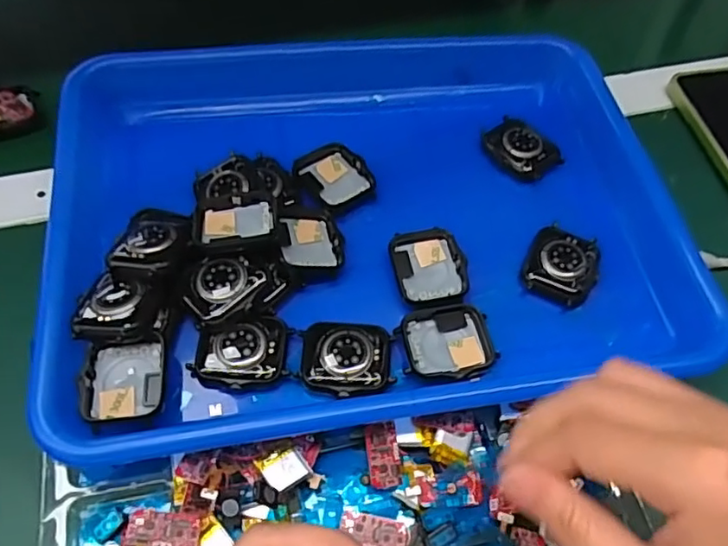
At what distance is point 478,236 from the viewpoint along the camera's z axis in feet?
1.107

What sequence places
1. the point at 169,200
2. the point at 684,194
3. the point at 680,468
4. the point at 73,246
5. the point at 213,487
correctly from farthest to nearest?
1. the point at 684,194
2. the point at 169,200
3. the point at 73,246
4. the point at 213,487
5. the point at 680,468

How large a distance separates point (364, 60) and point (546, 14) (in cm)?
181.7

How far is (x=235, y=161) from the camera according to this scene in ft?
1.114

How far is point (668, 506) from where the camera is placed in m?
0.181

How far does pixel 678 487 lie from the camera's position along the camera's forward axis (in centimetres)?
17.8

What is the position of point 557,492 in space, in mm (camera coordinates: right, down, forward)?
(66, 76, 204)

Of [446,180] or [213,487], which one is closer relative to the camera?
[213,487]

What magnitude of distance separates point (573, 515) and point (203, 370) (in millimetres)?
171

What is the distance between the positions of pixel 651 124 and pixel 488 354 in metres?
0.243

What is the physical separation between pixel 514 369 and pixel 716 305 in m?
0.107

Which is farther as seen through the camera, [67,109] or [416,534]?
[67,109]

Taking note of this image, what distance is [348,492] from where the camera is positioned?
274 millimetres

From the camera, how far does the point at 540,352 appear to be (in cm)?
30.3

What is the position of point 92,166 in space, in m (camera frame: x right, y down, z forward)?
(-0.146, -0.058, 0.329)

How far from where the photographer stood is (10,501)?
286mm

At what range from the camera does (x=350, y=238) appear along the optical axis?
32.9cm

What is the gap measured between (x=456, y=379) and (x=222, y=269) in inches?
4.95

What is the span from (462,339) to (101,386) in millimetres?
173

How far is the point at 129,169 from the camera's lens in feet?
1.104

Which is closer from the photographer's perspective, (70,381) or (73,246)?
(70,381)

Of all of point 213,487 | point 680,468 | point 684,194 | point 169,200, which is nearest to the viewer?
point 680,468

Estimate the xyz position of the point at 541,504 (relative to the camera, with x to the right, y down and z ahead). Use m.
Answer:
(0.061, 0.080, 0.205)
